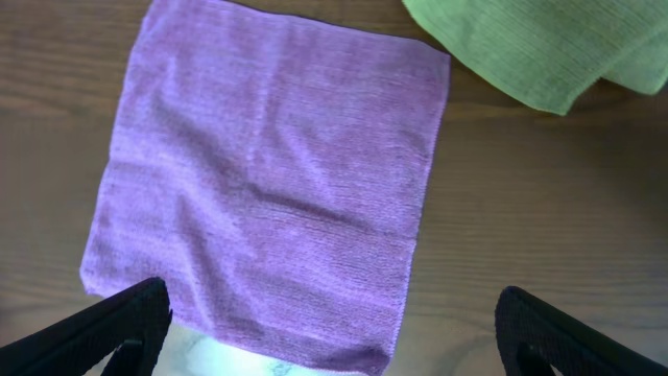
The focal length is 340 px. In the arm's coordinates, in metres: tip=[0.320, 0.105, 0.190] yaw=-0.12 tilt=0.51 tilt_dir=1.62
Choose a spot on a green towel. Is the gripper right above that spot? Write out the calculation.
Green towel: pixel (541, 46)
Spot straight below the gripper: (353, 244)
Gap right in the picture ≈ 0.149 m
Gap up in the picture ≈ 0.159 m
Picture right, in the arm's axes = (cos(yaw), sin(yaw)) = (cos(-0.12), sin(-0.12)) = (0.993, -0.120)
Picture up, in the arm's axes = (-sin(yaw), cos(yaw)) = (0.120, 0.993)
Move = gap right × picture right + gap up × picture up = 0.149 × (0.993, -0.120) + 0.159 × (0.120, 0.993) = (0.167, 0.140) m
New position = tip + move = (0.320, 0.105) + (0.167, 0.140) = (0.487, 0.245) m
Distance to move = √(0.167² + 0.140²) = 0.218 m
Lined up (within 0.02 m)? 0.218 ≥ 0.02, so no
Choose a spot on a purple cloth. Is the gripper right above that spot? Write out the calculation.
Purple cloth: pixel (261, 197)
Spot straight below the gripper: (353, 244)
Gap right in the picture ≈ -0.082 m
Gap up in the picture ≈ 0.039 m
Picture right, in the arm's axes = (cos(yaw), sin(yaw)) = (cos(-0.12), sin(-0.12)) = (0.993, -0.120)
Picture up, in the arm's axes = (-sin(yaw), cos(yaw)) = (0.120, 0.993)
Move = gap right × picture right + gap up × picture up = -0.082 × (0.993, -0.120) + 0.039 × (0.120, 0.993) = (-0.077, 0.049) m
New position = tip + move = (0.320, 0.105) + (-0.077, 0.049) = (0.243, 0.154) m
Distance to move = √((-0.077)² + 0.049²) = 0.091 m
Lined up (within 0.02 m)? 0.091 ≥ 0.02, so no
